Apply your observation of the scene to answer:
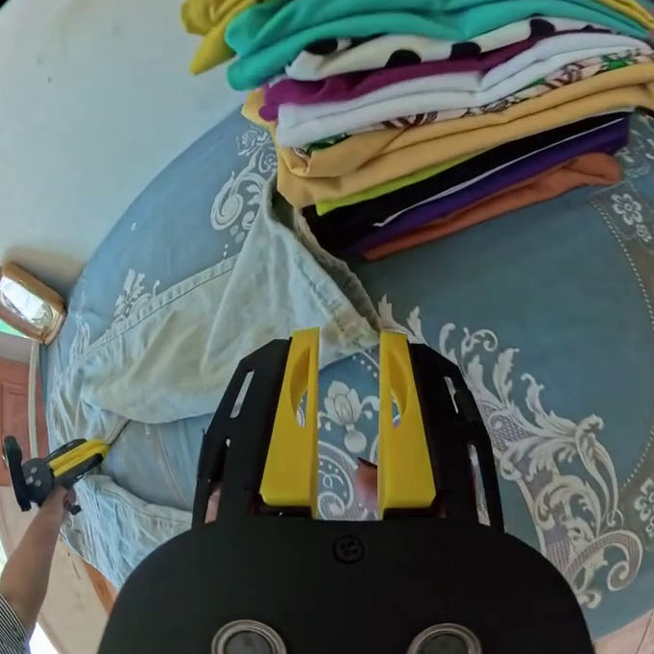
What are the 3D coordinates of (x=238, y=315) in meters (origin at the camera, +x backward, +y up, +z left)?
(-0.275, 0.013, 0.093)

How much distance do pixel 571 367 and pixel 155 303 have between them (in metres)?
0.552

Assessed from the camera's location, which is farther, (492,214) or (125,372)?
(125,372)

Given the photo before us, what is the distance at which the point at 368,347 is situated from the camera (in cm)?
21.4

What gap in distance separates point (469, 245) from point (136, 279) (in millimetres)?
573

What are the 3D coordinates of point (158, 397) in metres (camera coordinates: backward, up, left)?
(-0.352, -0.101, 0.254)

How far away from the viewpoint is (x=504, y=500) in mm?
146

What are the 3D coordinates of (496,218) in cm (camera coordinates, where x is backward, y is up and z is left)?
(-20.2, 10.1, -15.1)

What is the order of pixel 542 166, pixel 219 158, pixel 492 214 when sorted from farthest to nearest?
1. pixel 219 158
2. pixel 492 214
3. pixel 542 166

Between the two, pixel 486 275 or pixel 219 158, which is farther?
pixel 219 158

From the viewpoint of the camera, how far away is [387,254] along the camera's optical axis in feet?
0.771

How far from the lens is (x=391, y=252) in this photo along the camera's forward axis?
23.3cm

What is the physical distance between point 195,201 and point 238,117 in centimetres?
22.9

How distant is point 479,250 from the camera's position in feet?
0.667

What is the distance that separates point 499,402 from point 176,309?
1.386 feet

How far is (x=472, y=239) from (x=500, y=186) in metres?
0.053

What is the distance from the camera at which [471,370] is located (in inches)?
7.29

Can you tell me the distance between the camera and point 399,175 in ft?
0.492

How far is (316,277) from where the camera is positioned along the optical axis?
0.667 ft

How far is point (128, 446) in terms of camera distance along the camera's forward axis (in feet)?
1.234

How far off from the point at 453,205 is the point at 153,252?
1.714 feet

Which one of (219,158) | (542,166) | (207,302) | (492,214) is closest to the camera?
(542,166)

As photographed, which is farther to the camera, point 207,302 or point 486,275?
point 207,302
